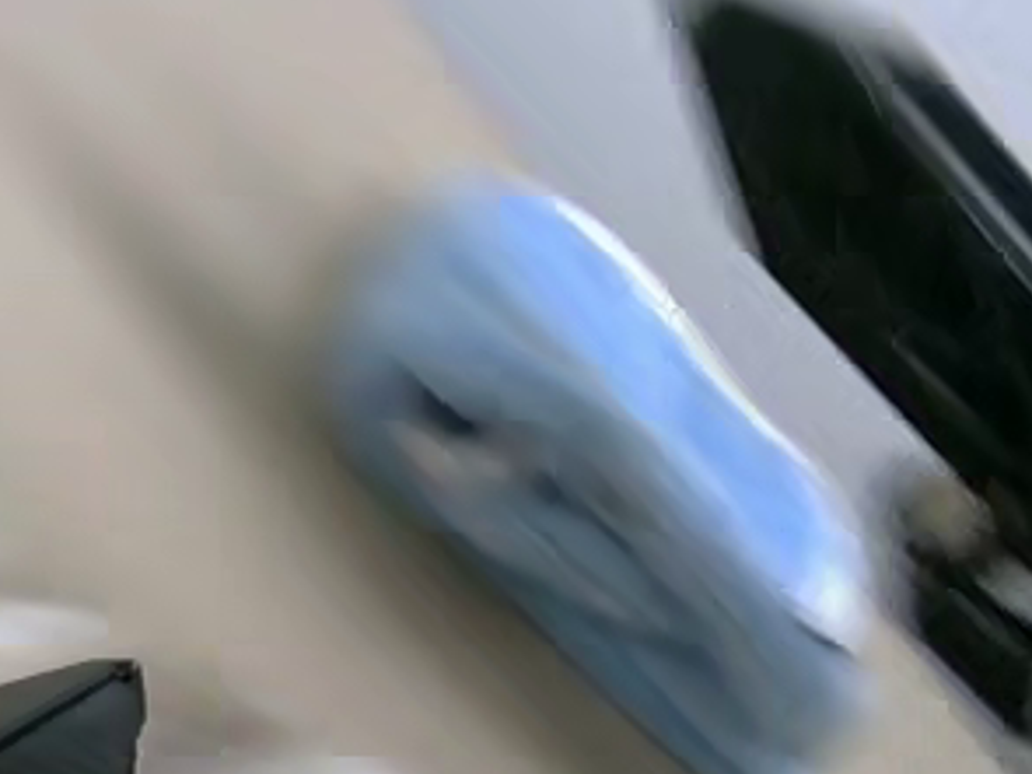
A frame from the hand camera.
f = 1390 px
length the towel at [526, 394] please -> 15.1cm.
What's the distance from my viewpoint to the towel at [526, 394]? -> 28.7cm.
